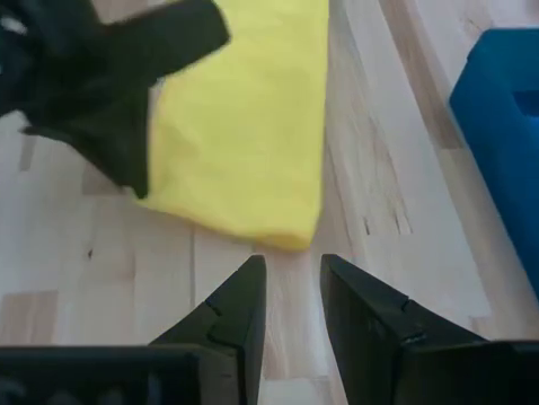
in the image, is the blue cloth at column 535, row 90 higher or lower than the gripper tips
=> higher
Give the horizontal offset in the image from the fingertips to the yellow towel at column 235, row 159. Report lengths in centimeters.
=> 3.1 cm left
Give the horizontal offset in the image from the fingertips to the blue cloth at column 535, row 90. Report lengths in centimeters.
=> 27.4 cm right
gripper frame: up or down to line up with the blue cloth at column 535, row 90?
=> up
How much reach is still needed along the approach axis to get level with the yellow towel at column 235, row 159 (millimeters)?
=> 214 mm
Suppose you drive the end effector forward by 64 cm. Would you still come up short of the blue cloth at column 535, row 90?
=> no
